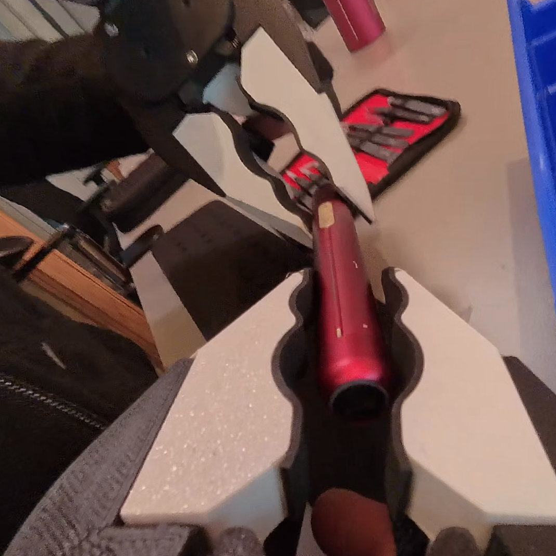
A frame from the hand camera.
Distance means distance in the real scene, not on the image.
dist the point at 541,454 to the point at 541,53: 22.4 centimeters
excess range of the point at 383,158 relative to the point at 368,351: 26.0 centimeters
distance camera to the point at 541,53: 20.6 centimeters
